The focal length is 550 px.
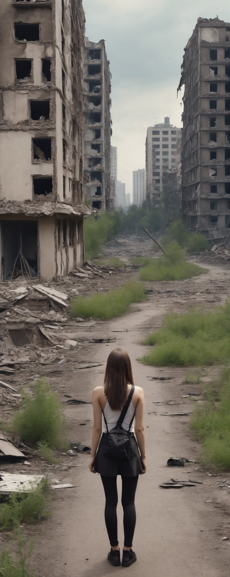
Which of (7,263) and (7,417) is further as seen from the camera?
(7,263)

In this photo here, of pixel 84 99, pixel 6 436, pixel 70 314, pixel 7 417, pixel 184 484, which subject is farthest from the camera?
pixel 84 99

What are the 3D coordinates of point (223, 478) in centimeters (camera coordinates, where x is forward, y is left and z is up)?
(704, -139, -243)

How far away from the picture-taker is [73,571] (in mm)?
4771

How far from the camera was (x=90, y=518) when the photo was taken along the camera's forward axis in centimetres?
591

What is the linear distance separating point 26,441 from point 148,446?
1.89m

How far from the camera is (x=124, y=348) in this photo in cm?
1588

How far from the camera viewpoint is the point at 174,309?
23382mm

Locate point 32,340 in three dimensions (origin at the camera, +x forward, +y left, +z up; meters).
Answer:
(16.45, 2.46, -1.54)

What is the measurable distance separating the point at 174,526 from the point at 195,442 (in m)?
3.06

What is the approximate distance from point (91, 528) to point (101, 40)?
242 ft

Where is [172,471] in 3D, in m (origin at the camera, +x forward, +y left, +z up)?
(7.41, -0.77, -2.45)

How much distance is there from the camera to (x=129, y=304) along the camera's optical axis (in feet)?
81.2

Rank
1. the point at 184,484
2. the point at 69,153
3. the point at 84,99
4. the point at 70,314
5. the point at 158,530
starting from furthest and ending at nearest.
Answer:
the point at 84,99, the point at 69,153, the point at 70,314, the point at 184,484, the point at 158,530

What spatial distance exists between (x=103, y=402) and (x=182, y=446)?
4.25 metres

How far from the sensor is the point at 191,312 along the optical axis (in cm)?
1948

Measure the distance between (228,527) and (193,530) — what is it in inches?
14.3

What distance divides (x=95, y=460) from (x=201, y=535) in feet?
5.27

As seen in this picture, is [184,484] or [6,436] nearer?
[184,484]

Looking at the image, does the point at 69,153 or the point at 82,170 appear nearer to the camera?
the point at 69,153

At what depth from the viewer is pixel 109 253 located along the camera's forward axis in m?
62.1

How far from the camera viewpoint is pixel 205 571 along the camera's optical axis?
475cm

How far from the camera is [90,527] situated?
5.68m
